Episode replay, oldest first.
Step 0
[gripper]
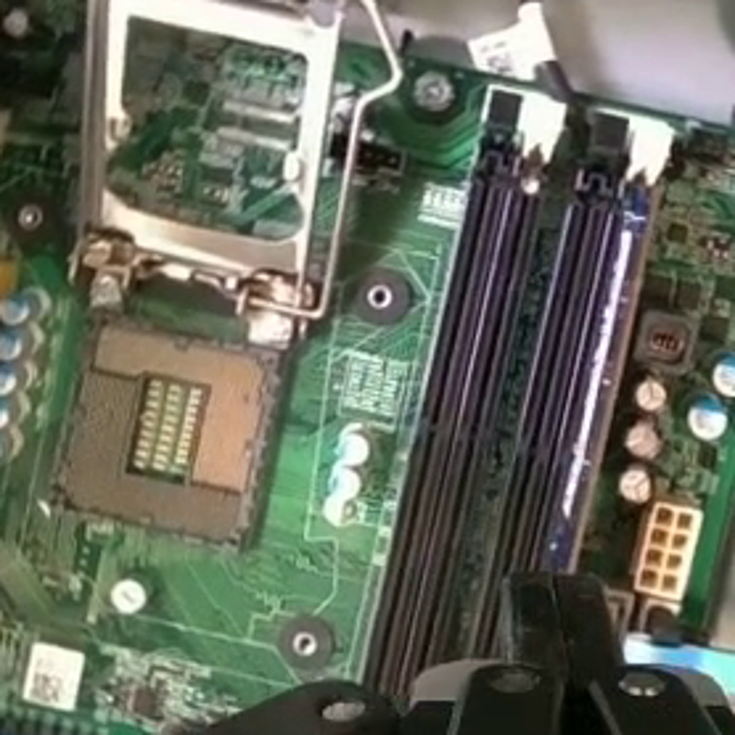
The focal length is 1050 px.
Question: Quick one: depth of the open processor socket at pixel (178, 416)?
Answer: 8.5 inches

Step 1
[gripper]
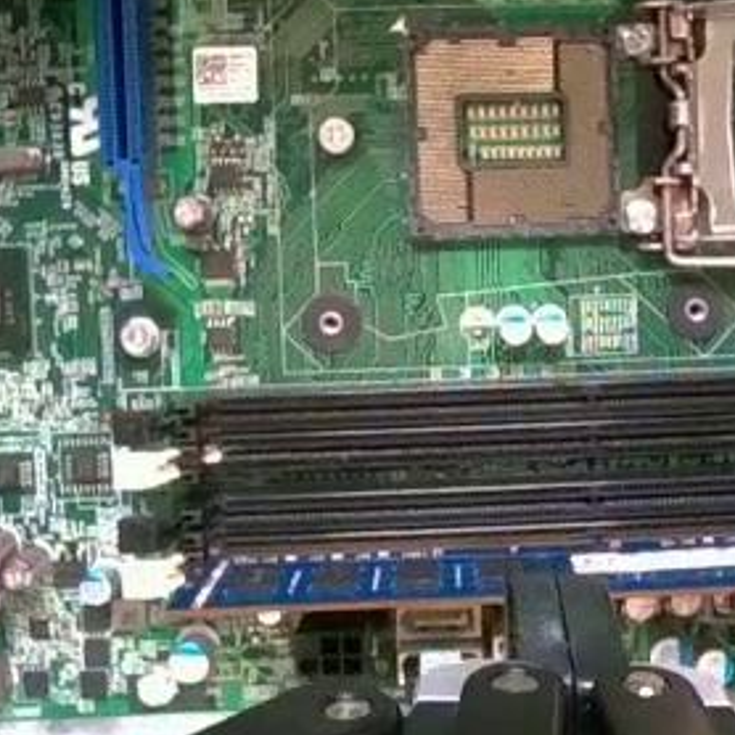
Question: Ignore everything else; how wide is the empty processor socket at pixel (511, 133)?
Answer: 1.5 inches

